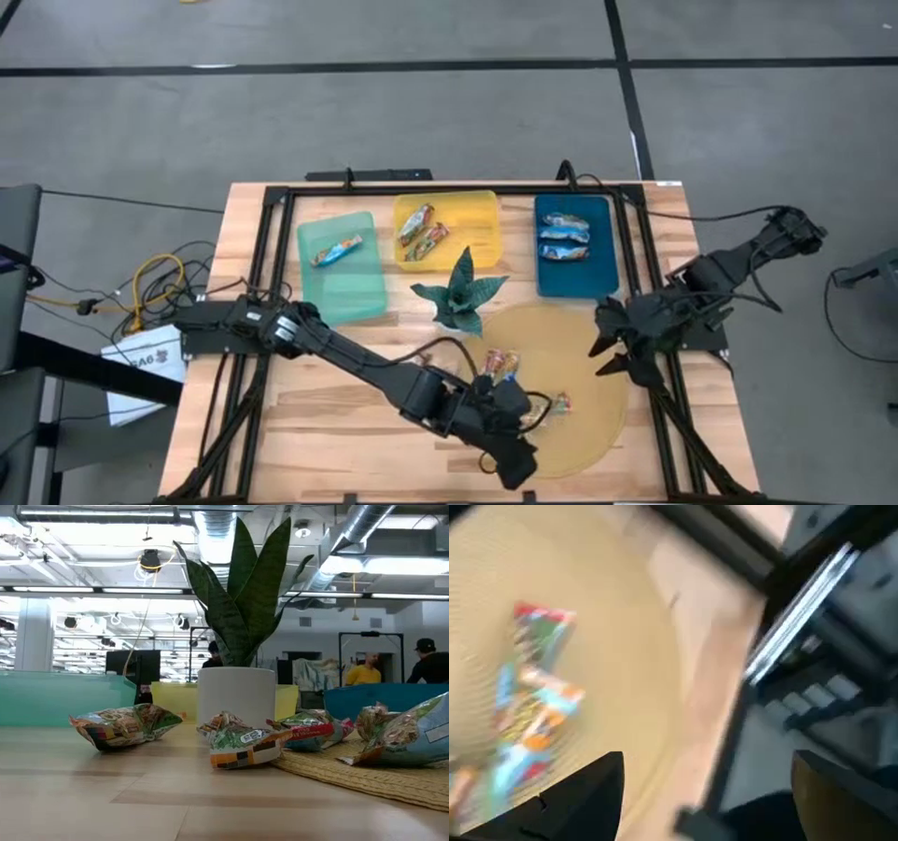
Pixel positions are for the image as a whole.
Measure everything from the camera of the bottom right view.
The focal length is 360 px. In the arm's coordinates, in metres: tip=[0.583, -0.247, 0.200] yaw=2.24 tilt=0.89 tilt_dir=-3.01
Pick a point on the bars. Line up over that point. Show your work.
Bars: pixel (530, 692)
Going straight down, the gripper lands at: (551, 818)
Error right in the picture ≈ -0.034 m
Error up in the picture ≈ 0.073 m
Picture right, in the arm's axes = (cos(yaw), sin(yaw)) = (cos(2.24), sin(2.24)) = (-0.620, 0.784)
Picture up, in the arm's axes = (-sin(yaw), cos(yaw)) = (-0.784, -0.620)
Move = error right × picture right + error up × picture up = -0.034 × (-0.620, 0.784) + 0.073 × (-0.784, -0.620) = (-0.036, -0.072) m
Target = tip + move = (0.583, -0.247) + (-0.036, -0.072) = (0.547, -0.319) m
Distance to move = √((-0.036)² + (-0.072)²) = 0.080 m
Lined up before the move (within 0.02 m)? 0.080 ≥ 0.02, so no
